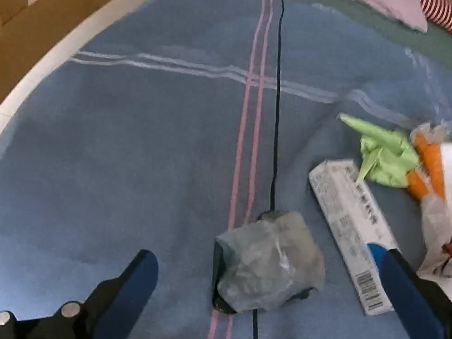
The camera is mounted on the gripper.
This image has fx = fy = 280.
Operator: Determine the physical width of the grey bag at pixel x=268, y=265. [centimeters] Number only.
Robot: 6.5
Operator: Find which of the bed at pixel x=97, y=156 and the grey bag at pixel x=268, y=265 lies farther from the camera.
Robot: bed
